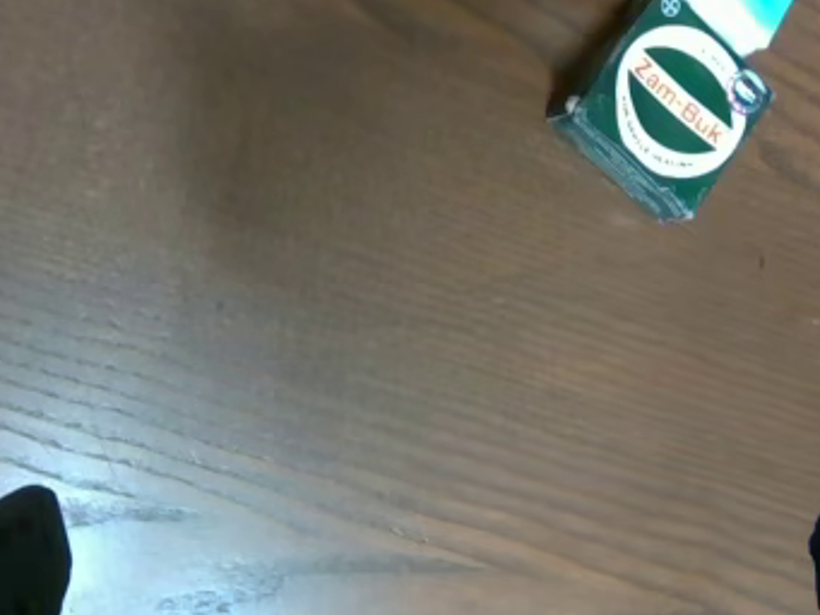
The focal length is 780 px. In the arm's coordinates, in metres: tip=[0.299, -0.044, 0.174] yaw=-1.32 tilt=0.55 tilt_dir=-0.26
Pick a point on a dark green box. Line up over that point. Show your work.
Dark green box: pixel (660, 118)
Where the gripper would land: (275, 361)
Offset right in the image: about 0.133 m
Offset up in the image: about 0.089 m
Image right, in the arm's axes = (cos(yaw), sin(yaw)) = (cos(-1.32), sin(-1.32)) = (0.248, -0.969)
Image up, in the arm's axes = (-sin(yaw), cos(yaw)) = (0.969, 0.248)
Move = offset right * image right + offset up * image up = 0.133 * (0.248, -0.969) + 0.089 * (0.969, 0.248) = (0.119, -0.107) m
Goal = tip + move = (0.299, -0.044) + (0.119, -0.107) = (0.418, -0.151) m
Distance to move = sqrt(0.119^2 + (-0.107)^2) = 0.160 m
Lined up already (within 0.02 m)? 0.160 >= 0.02, so no
